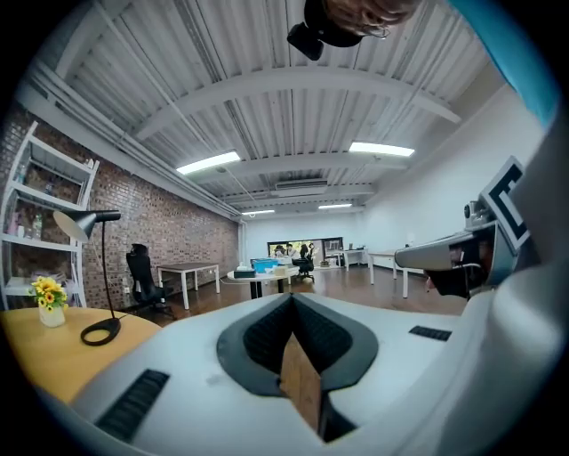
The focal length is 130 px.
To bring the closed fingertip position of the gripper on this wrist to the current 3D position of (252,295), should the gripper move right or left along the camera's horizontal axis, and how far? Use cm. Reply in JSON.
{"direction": "left", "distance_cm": 47.8}

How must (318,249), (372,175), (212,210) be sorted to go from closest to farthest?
(372,175), (212,210), (318,249)

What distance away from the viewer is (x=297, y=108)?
1.63 m

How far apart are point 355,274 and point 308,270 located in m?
1.62

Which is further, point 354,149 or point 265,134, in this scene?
point 265,134

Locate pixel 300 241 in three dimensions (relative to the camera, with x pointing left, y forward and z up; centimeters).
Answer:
(-59.2, 598.2, -76.1)

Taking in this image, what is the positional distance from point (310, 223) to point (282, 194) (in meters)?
2.44

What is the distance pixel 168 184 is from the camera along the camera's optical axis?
2447 millimetres

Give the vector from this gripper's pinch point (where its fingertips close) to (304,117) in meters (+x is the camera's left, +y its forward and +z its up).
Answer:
(-0.260, 1.700, 1.792)

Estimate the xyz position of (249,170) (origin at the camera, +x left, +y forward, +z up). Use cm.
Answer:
(85.3, 279.4, 120.8)

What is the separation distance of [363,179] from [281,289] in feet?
13.63

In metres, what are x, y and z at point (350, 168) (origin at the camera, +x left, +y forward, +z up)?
(-1.750, 3.377, 1.565)

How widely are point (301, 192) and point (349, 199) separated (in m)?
2.77

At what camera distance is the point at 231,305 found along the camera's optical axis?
7.588 ft

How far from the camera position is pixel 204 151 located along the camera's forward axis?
232.0 cm

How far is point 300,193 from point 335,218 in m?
2.63

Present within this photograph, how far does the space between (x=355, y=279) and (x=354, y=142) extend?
3566mm

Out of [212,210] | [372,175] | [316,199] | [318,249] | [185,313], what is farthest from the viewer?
[318,249]

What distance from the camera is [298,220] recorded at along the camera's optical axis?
605.9cm

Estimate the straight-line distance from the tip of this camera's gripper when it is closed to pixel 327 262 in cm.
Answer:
639.8

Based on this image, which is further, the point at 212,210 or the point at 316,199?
the point at 316,199

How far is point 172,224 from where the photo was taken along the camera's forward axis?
8.539 feet

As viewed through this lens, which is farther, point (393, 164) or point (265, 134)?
point (393, 164)

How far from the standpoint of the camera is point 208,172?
2883 millimetres

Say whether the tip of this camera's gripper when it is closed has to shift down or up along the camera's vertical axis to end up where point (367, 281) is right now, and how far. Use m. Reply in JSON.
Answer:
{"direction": "down", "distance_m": 1.466}

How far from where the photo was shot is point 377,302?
1.85 m

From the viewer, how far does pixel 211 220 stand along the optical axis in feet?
14.01
